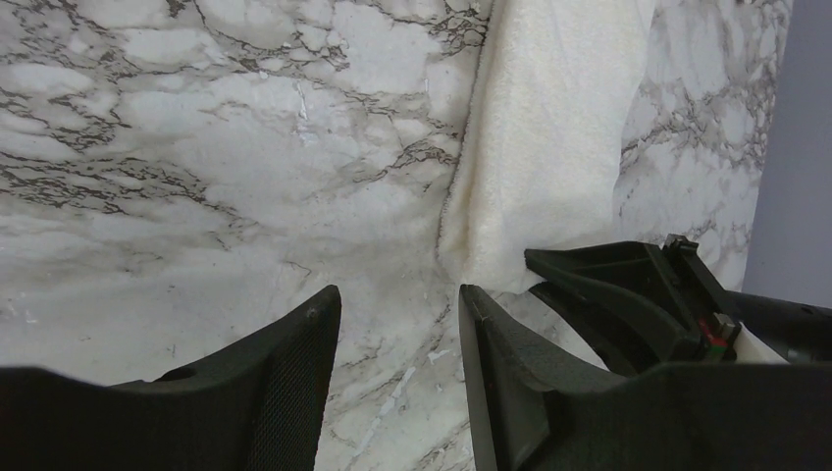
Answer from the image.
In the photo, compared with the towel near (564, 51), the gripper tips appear lower.
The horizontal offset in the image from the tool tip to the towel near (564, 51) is 0.10 m to the right.
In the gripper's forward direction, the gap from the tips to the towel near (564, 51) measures 0.19 m.
